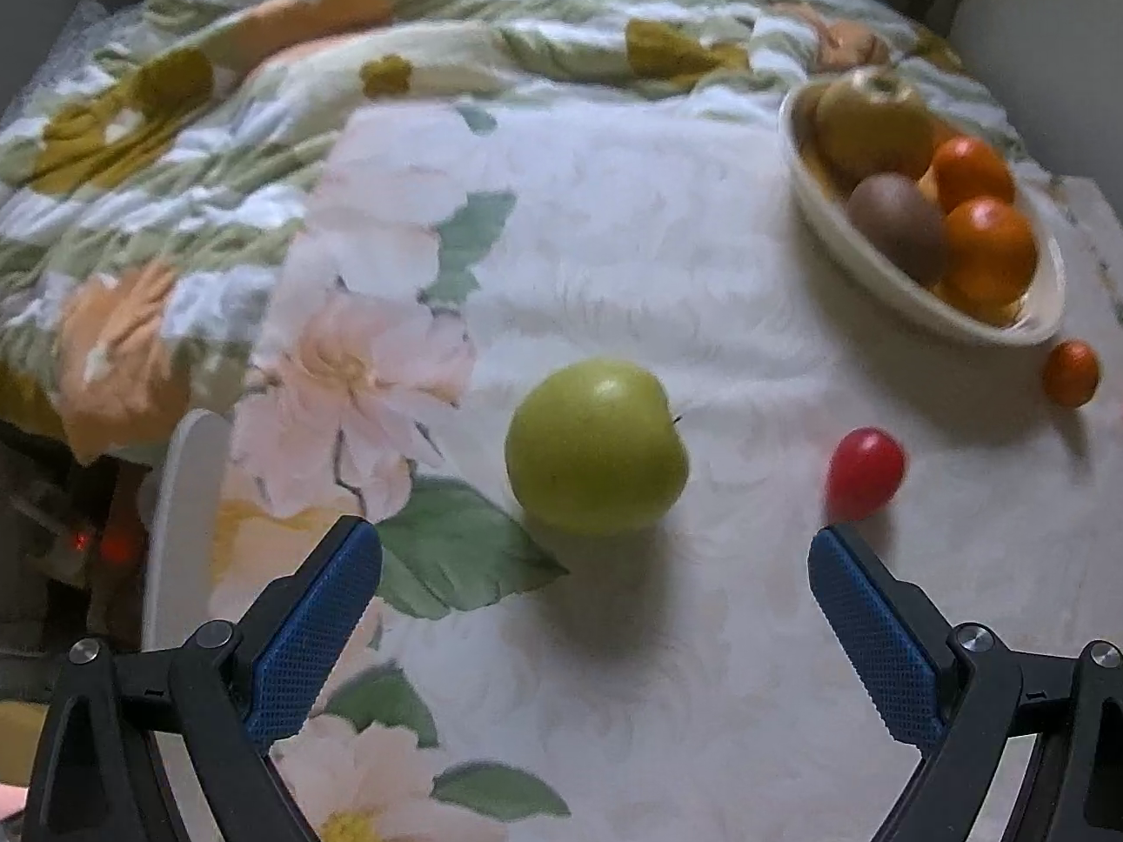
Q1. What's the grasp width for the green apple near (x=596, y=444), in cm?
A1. It measures about 5.0 cm.

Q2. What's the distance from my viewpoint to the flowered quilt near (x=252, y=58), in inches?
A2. Its depth is about 21.5 in.

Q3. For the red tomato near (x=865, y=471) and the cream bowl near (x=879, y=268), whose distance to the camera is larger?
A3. The cream bowl.

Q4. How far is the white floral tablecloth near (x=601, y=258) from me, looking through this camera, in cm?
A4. It's 23.0 cm away.

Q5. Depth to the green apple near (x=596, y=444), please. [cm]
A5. I'd say 14.1 cm.

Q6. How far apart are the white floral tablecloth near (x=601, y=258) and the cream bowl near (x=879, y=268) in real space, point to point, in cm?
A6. It's about 12.1 cm.

